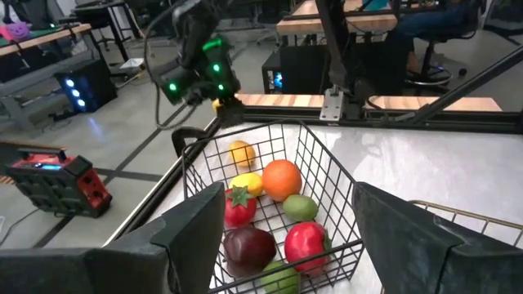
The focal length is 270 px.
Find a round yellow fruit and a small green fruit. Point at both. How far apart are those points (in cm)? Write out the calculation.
Round yellow fruit: pixel (249, 180), depth ≈ 46.6 cm
Small green fruit: pixel (300, 207), depth ≈ 42.7 cm
Offset across the image ≈ 9.3 cm
Depth offset = 46.6 - 42.7 = 3.9 cm
Total distance = sqrt(offset across the image^2 + depth offset^2) = sqrt(9.3^2 + 3.9^2) = 10.1 cm
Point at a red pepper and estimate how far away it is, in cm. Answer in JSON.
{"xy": [307, 242], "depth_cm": 34.7}
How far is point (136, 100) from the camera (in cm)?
330.0
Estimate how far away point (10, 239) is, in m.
1.664
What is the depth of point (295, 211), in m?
0.428
